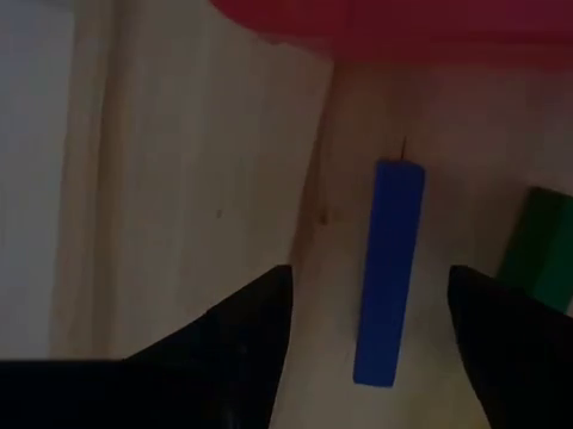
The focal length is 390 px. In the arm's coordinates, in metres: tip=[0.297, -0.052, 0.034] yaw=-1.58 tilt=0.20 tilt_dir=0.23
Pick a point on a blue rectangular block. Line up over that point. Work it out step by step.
Blue rectangular block: at (388, 273)
Spot straight below the gripper: (369, 262)
Offset right in the picture ≈ 0.007 m
Offset up in the picture ≈ -0.004 m
Picture right, in the arm's axes = (cos(yaw), sin(yaw)) = (cos(-1.58), sin(-1.58)) = (-0.009, -1.000)
Picture up, in the arm's axes = (-sin(yaw), cos(yaw)) = (1.000, -0.009)
Move = offset right × picture right + offset up × picture up = 0.007 × (-0.009, -1.000) + (-0.004) × (1.000, -0.009) = (-0.004, -0.007) m
New position = tip + move = (0.297, -0.052) + (-0.004, -0.007) = (0.293, -0.059) m
Length of the move = √((-0.004)² + (-0.007)²) = 0.008 m
Lined up before the move (within 0.02 m)? 0.008 < 0.02, so yes
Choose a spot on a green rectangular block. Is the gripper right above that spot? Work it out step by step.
Green rectangular block: at (554, 248)
Spot straight below the gripper: (369, 262)
Offset right in the picture ≈ 0.062 m
Offset up in the picture ≈ 0.007 m
Picture right, in the arm's axes = (cos(yaw), sin(yaw)) = (cos(-1.58), sin(-1.58)) = (-0.009, -1.000)
Picture up, in the arm's axes = (-sin(yaw), cos(yaw)) = (1.000, -0.009)
Move = offset right × picture right + offset up × picture up = 0.062 × (-0.009, -1.000) + 0.007 × (1.000, -0.009) = (0.006, -0.062) m
New position = tip + move = (0.297, -0.052) + (0.006, -0.062) = (0.303, -0.114) m
Length of the move = √(0.006² + (-0.062)²) = 0.062 m
Lined up (within 0.02 m)? 0.062 ≥ 0.02, so no
